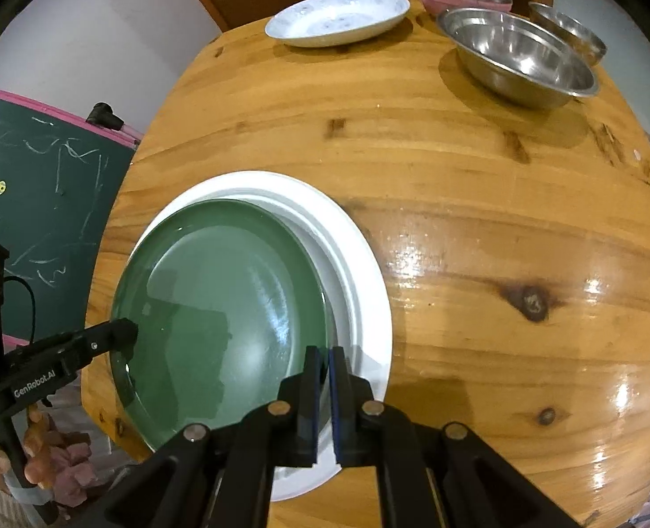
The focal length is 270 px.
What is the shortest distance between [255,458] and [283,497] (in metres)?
0.106

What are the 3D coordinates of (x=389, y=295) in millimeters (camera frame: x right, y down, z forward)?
(36, 17, 149)

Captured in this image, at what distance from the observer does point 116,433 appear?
0.580 feet

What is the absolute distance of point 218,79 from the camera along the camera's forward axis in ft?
0.908

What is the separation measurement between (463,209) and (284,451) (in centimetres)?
15.7

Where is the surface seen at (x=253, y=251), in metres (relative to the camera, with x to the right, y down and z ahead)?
(-0.043, -0.008, 0.158)

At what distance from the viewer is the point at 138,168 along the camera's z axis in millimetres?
271

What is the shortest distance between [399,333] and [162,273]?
169mm

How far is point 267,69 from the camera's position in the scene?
9.85 inches

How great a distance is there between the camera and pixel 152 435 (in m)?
0.128

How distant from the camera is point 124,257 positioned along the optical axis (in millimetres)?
231

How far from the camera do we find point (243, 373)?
0.141 m

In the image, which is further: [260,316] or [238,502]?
[260,316]

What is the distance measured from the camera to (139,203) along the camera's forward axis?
24.6cm

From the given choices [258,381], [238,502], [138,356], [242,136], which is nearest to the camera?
[238,502]

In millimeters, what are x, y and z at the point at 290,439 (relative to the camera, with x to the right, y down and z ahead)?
(-10, 50, 66)

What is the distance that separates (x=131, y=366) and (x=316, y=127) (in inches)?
9.34

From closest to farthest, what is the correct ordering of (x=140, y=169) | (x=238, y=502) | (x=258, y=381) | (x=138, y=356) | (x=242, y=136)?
(x=238, y=502) < (x=258, y=381) < (x=138, y=356) < (x=242, y=136) < (x=140, y=169)

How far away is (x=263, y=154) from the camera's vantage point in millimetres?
206

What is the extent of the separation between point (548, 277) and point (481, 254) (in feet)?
0.160

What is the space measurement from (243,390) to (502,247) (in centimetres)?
17.3
